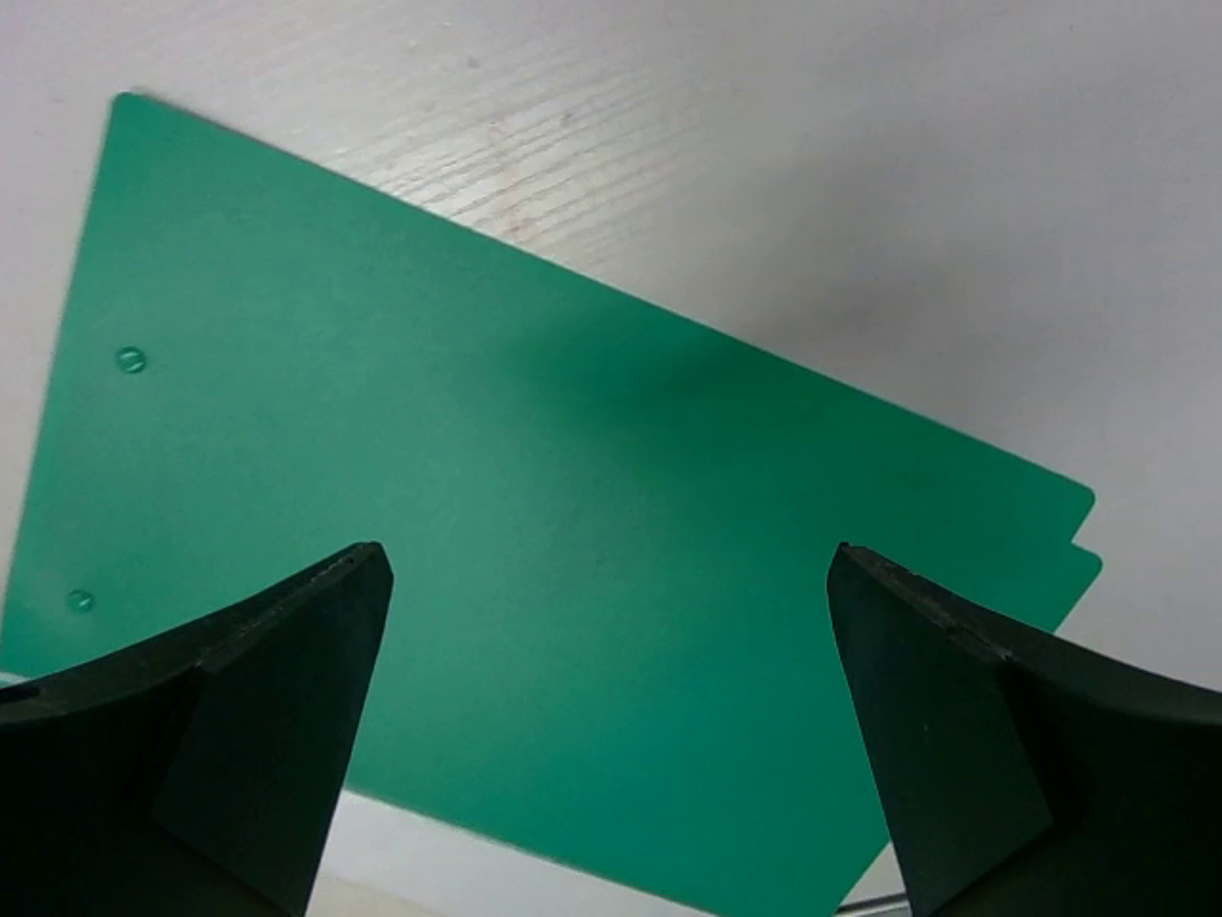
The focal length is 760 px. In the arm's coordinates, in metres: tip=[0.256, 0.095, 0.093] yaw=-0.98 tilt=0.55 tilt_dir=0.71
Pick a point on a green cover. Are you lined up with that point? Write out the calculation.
Green cover: at (608, 495)
Where the gripper would land: (629, 437)
Error right in the image ≈ -0.007 m
Error up in the image ≈ -0.019 m
Image right, in the arm's axes = (cos(yaw), sin(yaw)) = (cos(-0.98), sin(-0.98)) = (0.557, -0.830)
Image up, in the arm's axes = (-sin(yaw), cos(yaw)) = (0.830, 0.557)
Move = error right × image right + error up × image up = -0.007 × (0.557, -0.830) + (-0.019) × (0.830, 0.557) = (-0.020, -0.005) m
Target = tip + move = (0.256, 0.095) + (-0.020, -0.005) = (0.236, 0.090) m
Length of the move = √((-0.020)² + (-0.005)²) = 0.021 m
Lined up (within 0.02 m)? 0.021 ≥ 0.02, so no
